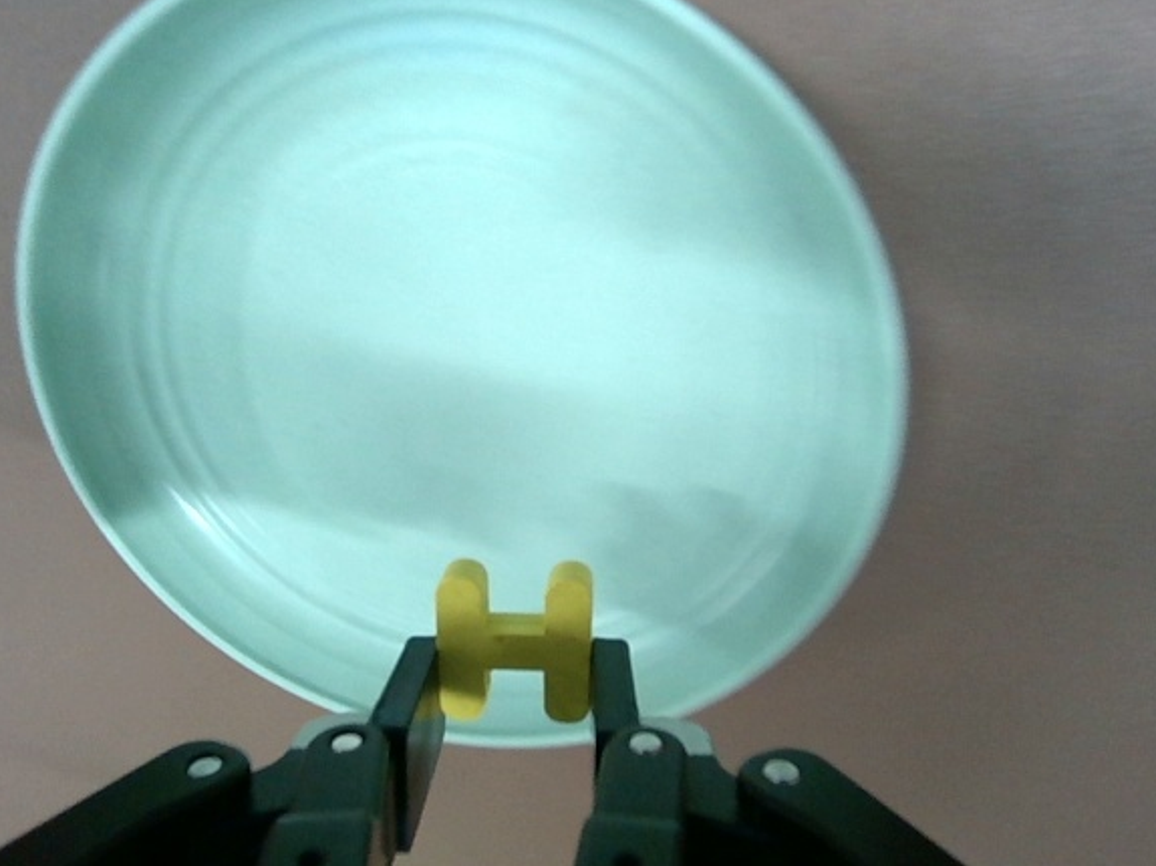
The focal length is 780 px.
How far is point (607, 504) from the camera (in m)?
0.205
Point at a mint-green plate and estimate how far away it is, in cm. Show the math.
Pixel: (434, 250)
Endpoints: (21, 305), (901, 326)
Span in the image = √((901 − 21)² + (326 − 305)²) = 880 px
True span ≈ 19.1 cm
Distance = focal length × true span ÷ span in the image = 780 × 19.1 ÷ 880 = 16.9 cm
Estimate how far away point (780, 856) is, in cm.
10.1
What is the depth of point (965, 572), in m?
0.208
